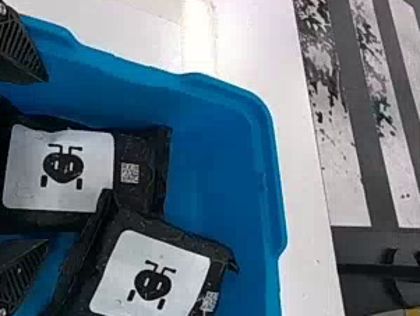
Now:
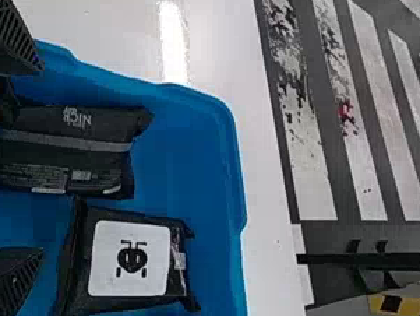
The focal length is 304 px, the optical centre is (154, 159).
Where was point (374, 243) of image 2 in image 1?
[413, 253]
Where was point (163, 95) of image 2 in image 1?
[186, 88]
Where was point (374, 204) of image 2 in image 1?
[413, 211]
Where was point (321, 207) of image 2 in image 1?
[353, 213]
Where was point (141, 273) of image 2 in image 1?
[158, 303]
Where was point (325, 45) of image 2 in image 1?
[361, 39]
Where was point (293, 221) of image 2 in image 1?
hidden
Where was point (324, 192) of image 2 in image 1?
[357, 196]
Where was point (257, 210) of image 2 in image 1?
[293, 224]
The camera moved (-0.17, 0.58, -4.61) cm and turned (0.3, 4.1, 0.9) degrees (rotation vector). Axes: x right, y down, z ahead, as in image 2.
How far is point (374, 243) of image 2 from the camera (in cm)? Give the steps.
In image 1: (413, 253)
Lens distortion: small
With the camera's turn undone = (413, 253) rotated by (-0.3, -4.1, -0.9) degrees = (379, 246)
Parallax in x = 379 - 374 = 5 px, too small to triangulate
Estimated depth ≈ 207.0 cm
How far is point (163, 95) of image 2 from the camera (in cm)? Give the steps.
In image 1: (186, 88)
Lens distortion: small
With the camera's turn undone = (186, 88) rotated by (-0.3, -4.1, -0.9) degrees = (163, 90)
Parallax in y = 90 - 95 = -5 px, too small to triangulate
Estimated depth ≈ 26.2 cm
